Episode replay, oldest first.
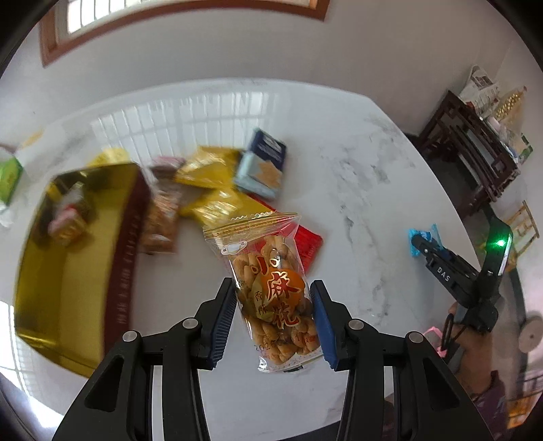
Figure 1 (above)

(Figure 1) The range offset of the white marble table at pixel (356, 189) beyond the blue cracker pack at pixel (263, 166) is 4.8 cm.
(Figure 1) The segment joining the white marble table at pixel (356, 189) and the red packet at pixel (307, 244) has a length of 14.2 cm.
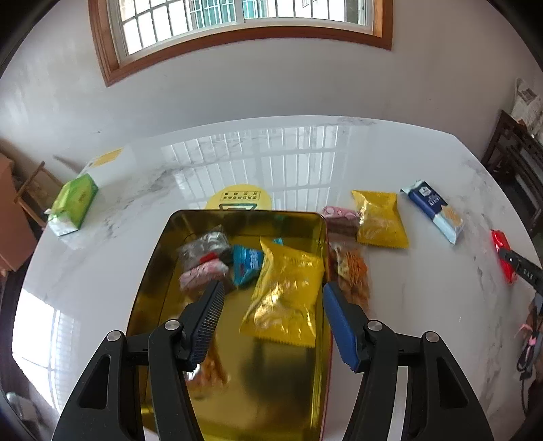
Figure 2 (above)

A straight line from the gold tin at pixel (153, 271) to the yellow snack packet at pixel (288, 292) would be 13.9 cm long.
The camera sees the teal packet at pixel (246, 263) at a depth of 21.1 cm.
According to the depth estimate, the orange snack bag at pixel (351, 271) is 19.8 cm from the camera.
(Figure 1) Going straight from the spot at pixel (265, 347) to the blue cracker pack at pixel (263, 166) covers 20.8 cm.
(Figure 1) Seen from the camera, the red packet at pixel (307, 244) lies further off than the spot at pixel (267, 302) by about 12.5 cm.
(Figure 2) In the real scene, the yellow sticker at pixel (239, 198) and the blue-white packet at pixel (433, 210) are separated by 29.4 cm, point to point.
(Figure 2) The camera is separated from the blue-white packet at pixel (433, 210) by 24.4 cm.
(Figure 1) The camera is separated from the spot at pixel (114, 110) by 33.3 cm.
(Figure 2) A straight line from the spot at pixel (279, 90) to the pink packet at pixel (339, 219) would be 93.9 cm long.
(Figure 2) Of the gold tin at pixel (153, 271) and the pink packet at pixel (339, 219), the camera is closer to the gold tin.
